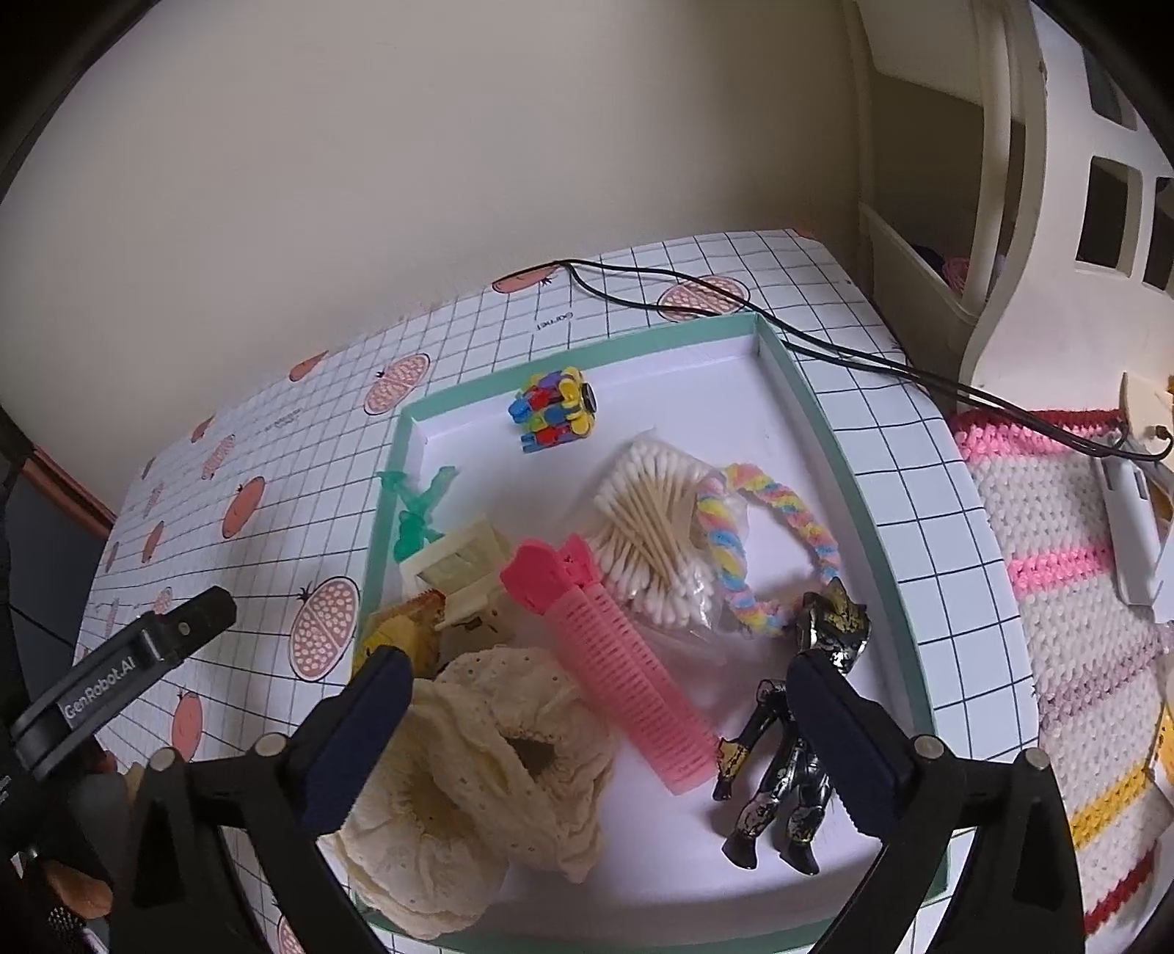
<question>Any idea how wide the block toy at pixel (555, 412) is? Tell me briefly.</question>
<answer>Somewhere near 4.5 centimetres.</answer>
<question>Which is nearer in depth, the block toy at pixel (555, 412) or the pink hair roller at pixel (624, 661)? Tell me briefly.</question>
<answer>Closer: the pink hair roller</answer>
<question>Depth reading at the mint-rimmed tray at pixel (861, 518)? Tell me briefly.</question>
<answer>About 16.5 centimetres.</answer>
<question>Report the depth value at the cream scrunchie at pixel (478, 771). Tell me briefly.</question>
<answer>The camera is 11.2 centimetres from the cream scrunchie at pixel (478, 771).</answer>
